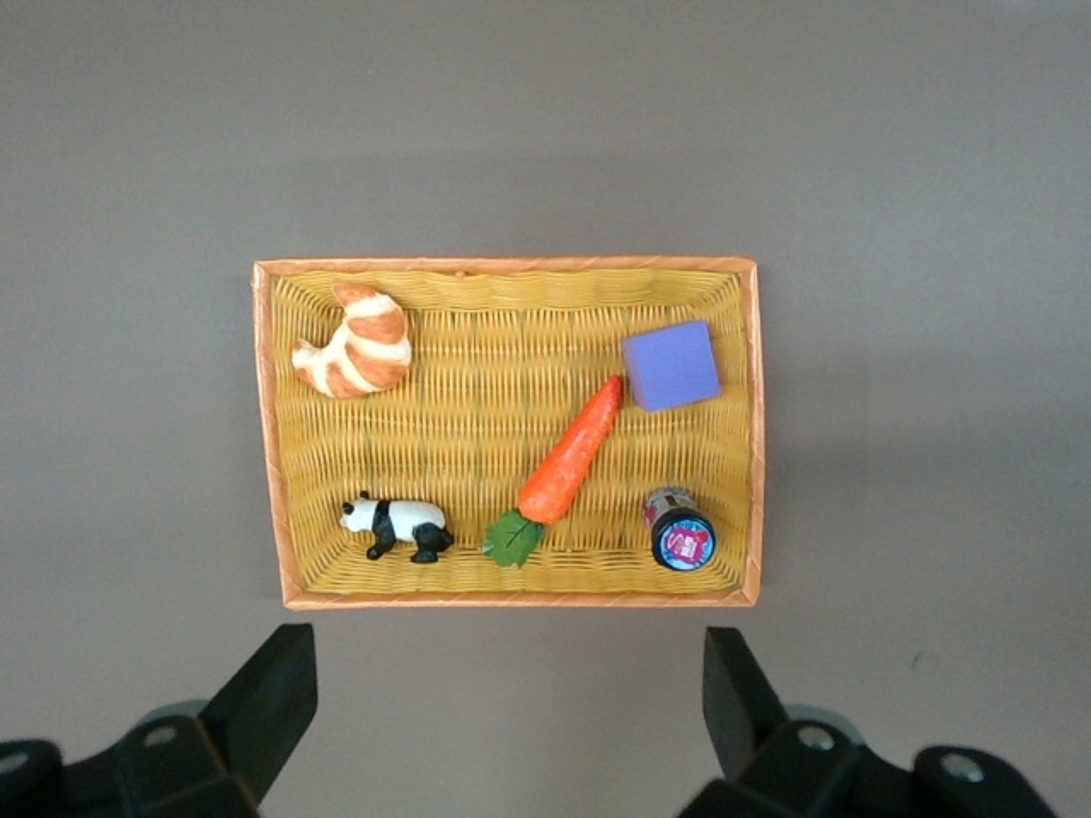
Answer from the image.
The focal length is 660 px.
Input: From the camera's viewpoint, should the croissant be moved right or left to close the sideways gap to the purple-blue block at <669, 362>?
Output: right
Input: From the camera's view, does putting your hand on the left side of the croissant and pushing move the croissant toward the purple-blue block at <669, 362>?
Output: yes
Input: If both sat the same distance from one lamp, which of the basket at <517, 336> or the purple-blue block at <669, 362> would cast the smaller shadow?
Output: the purple-blue block
